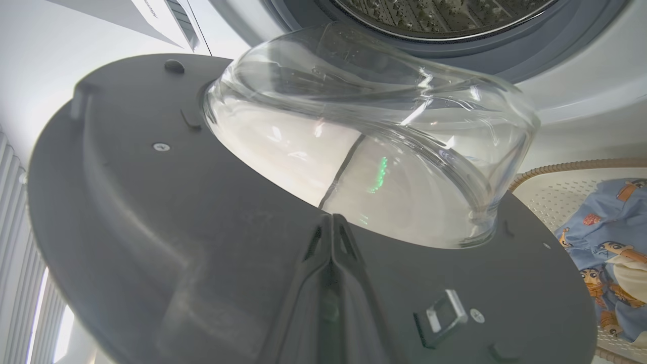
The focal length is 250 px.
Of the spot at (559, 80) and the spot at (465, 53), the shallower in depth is the spot at (559, 80).
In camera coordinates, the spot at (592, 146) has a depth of 307 millimeters.
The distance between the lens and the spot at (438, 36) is 322 millimeters.
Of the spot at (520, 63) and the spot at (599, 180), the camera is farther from the spot at (599, 180).
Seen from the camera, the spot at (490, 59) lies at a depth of 269 millimeters.
